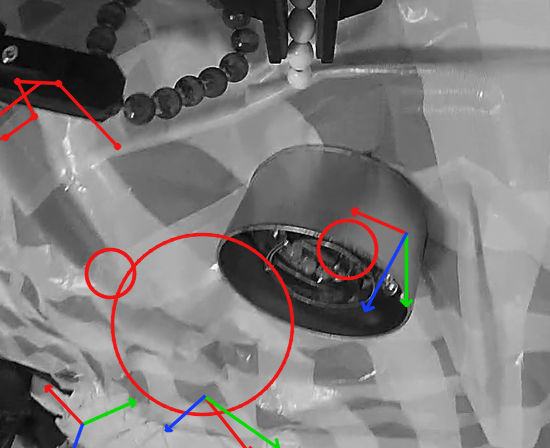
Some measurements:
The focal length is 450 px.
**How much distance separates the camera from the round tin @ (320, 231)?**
Roughly 6.9 inches

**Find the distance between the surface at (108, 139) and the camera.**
Roughly 8.9 inches

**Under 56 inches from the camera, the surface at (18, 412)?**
Yes

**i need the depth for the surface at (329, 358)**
Roughly 14.3 inches

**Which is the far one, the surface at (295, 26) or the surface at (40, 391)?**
The surface at (40, 391)

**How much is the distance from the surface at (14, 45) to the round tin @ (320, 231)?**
Roughly 5.1 inches

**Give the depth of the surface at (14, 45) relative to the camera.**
Roughly 4.5 inches

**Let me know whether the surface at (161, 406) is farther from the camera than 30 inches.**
No

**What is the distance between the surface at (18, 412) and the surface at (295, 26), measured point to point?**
Roughly 40.1 inches

